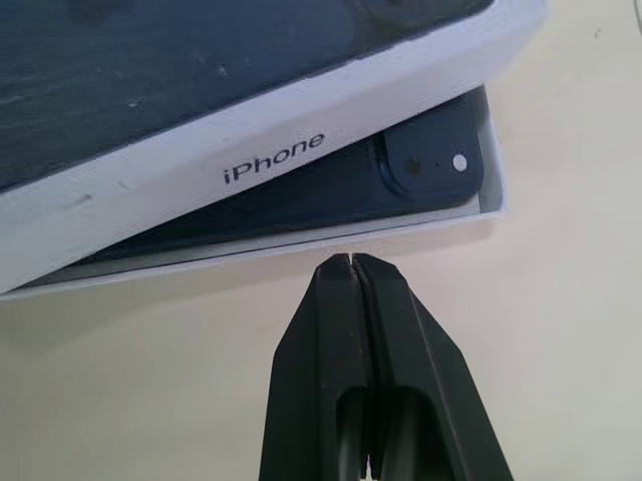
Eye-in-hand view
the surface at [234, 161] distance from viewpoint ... 8.9 centimetres.
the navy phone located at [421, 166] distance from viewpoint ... 12.6 centimetres.
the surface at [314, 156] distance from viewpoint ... 10.5 centimetres.
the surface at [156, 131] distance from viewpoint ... 7.6 centimetres.
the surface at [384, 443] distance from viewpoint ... 6.3 centimetres.
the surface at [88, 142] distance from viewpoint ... 7.4 centimetres.
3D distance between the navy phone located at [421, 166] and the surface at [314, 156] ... 4.0 centimetres.
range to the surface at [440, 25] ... 9.4 centimetres.
